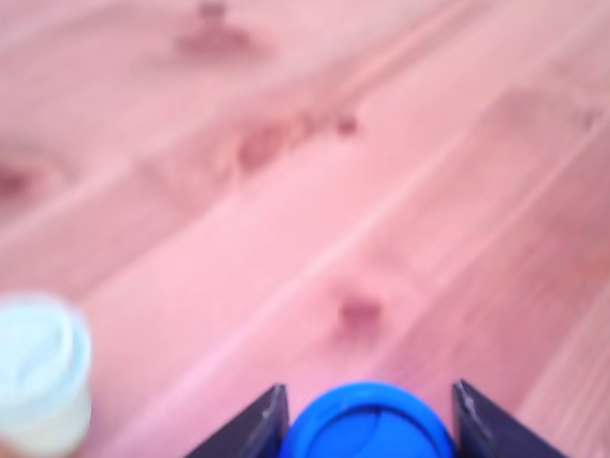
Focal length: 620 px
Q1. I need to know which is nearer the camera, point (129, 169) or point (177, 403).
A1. point (177, 403)

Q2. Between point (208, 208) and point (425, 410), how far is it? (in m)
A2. 0.162

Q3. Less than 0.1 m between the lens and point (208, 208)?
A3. No.

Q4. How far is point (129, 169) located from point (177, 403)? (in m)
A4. 0.109

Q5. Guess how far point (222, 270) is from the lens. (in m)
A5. 0.239

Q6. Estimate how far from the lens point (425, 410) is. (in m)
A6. 0.116

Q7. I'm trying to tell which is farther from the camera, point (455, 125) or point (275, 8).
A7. point (275, 8)

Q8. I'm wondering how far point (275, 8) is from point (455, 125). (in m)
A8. 0.124

